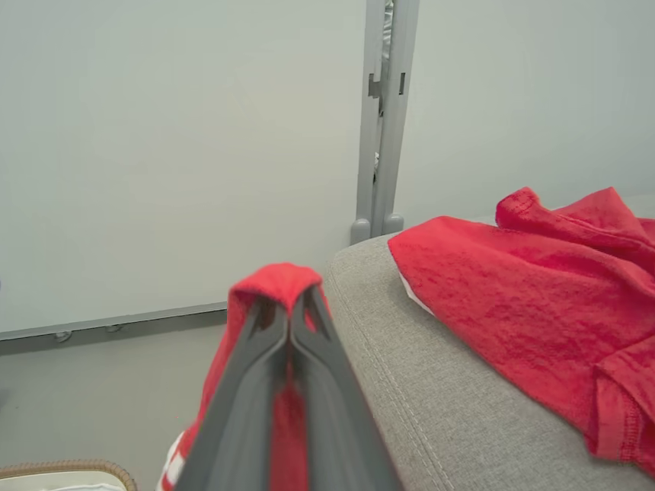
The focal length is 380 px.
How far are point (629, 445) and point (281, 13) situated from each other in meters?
0.610

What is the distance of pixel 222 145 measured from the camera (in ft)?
2.024

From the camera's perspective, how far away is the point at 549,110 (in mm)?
750

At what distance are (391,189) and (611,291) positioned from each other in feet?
1.708

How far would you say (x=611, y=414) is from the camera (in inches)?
8.49

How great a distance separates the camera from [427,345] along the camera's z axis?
316mm

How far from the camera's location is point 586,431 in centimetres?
23.4

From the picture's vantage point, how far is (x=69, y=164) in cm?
55.8

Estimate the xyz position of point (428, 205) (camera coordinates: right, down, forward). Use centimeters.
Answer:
(20.1, -8.1, 79.0)

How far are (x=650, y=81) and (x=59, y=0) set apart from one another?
1.023 metres

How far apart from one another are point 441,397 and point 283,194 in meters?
0.488

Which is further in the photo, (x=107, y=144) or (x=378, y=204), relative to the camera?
(x=378, y=204)

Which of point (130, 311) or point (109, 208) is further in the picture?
point (130, 311)

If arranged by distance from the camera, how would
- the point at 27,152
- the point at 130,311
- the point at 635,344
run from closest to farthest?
the point at 635,344, the point at 27,152, the point at 130,311

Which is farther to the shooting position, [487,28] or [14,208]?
[487,28]

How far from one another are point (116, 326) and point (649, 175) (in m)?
1.236

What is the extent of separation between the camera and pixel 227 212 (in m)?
0.677

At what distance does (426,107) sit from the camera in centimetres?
68.7

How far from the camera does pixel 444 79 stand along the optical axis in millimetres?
669

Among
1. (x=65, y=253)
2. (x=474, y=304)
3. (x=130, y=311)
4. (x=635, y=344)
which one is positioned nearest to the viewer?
(x=635, y=344)

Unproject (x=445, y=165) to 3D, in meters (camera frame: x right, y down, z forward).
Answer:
(0.222, -0.153, 0.754)

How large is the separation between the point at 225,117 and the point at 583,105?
66.6 centimetres

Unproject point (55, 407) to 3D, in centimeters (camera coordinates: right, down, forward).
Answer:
(-49.7, 30.0, 61.5)
